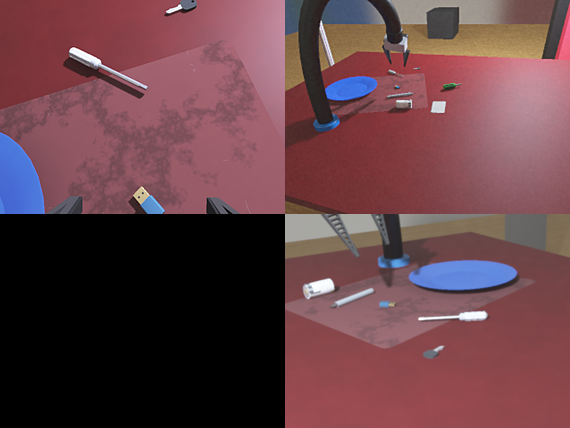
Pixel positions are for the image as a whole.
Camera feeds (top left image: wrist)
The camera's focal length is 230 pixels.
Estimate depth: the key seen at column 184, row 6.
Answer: Approx. 12.0 in.
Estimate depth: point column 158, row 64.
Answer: Approx. 11.1 in.
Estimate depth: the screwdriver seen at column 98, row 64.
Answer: Approx. 11.4 in.
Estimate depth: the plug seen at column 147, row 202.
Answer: Approx. 8.4 in.
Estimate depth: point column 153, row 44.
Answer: Approx. 11.6 in.
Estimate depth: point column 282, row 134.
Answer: Approx. 8.6 in.
